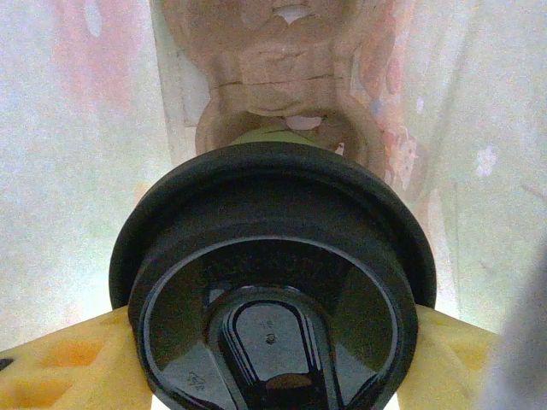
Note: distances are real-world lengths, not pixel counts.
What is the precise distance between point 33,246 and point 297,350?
253 mm

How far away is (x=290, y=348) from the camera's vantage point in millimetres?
84

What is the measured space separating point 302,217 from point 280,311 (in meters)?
0.024

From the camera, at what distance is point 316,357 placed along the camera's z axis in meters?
0.084

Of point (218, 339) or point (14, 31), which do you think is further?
point (14, 31)

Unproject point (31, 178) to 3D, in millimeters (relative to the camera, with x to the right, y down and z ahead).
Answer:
(-166, -19, 230)

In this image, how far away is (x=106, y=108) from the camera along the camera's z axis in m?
0.212

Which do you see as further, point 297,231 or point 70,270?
point 70,270

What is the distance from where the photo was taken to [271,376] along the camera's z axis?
0.087m

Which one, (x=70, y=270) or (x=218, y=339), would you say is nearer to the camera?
(x=218, y=339)

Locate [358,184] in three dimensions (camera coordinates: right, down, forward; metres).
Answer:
(0.021, -0.005, 0.083)

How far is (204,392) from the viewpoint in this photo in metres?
0.086

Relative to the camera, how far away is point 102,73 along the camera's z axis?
0.202 m

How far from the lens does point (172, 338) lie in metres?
0.078

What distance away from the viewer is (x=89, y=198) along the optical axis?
0.780 ft

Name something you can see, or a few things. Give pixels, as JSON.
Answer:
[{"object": "brown cardboard carrier", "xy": [273, 60]}]

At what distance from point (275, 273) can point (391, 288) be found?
0.084ft
